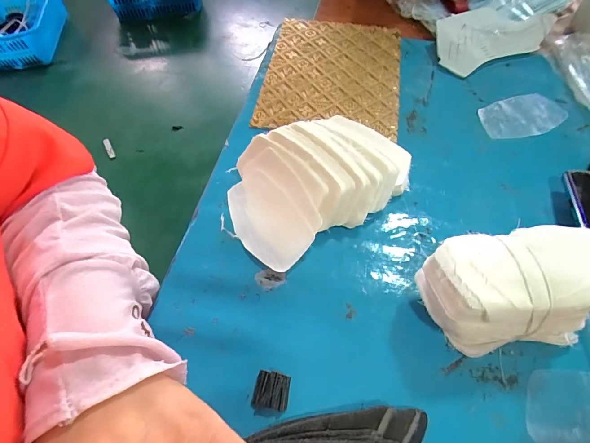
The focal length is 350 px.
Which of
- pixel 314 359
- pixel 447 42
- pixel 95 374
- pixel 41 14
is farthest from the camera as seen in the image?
pixel 41 14

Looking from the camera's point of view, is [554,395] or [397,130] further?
[397,130]

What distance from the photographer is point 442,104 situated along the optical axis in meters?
0.38

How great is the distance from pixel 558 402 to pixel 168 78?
175.5 centimetres

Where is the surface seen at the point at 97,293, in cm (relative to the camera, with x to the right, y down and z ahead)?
(-11.8, 4.3, 21.1)

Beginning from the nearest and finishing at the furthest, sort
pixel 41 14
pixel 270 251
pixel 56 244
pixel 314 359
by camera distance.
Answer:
pixel 56 244 → pixel 314 359 → pixel 270 251 → pixel 41 14

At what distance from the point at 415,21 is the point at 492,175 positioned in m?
0.27

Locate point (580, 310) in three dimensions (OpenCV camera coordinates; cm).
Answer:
(16.7, 5.2, 20.7)

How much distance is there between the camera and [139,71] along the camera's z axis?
1.67m

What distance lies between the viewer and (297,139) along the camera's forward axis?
295 millimetres

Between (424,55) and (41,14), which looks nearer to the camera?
(424,55)

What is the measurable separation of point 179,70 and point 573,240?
1740 millimetres

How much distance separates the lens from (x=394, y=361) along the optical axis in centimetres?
24.5

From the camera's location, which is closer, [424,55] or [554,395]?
[554,395]

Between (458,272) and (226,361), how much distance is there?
0.16m

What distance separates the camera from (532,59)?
404 mm

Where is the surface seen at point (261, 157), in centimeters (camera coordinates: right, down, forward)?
(-2.9, -5.6, 31.0)

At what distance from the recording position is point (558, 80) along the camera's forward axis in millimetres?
387

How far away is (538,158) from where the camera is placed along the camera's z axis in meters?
0.34

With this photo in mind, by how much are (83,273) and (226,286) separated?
10.0 cm

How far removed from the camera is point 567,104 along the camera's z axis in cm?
37.2

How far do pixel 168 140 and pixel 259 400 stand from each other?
1260 mm

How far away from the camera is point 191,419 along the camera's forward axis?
175 millimetres
